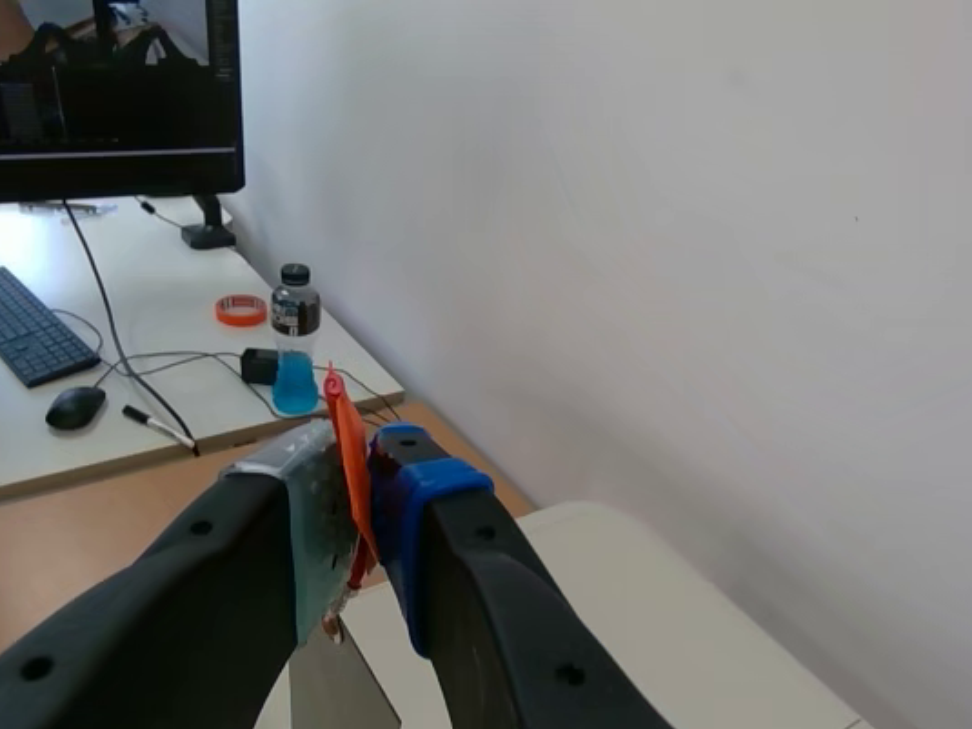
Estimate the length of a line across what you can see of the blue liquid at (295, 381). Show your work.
Actual size ~ 9.3 cm
Endpoints: (295, 351), (295, 413)
Apparent size = 413 - 351 = 62 px
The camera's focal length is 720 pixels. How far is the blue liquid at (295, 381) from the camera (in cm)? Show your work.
Distance from the camera = focal length * actual size / apparent size = 720 * 9.3 / 62 = 108.0 cm
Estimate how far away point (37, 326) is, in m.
1.16
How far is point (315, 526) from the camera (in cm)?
11.3
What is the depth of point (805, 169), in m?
0.57
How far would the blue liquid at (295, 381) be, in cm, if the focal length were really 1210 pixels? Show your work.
Distance from the camera = focal length * actual size / apparent size = 1210 * 9.3 / 62 = 181.5 cm
